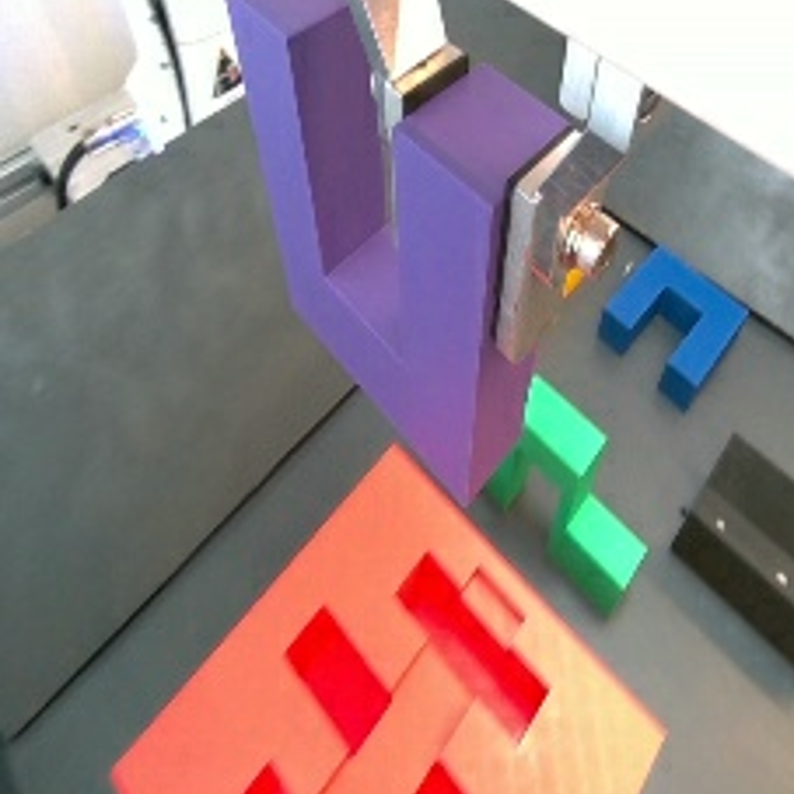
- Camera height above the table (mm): 402
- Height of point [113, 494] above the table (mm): 54
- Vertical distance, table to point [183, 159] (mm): 154
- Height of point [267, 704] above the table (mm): 54
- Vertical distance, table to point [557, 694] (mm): 53
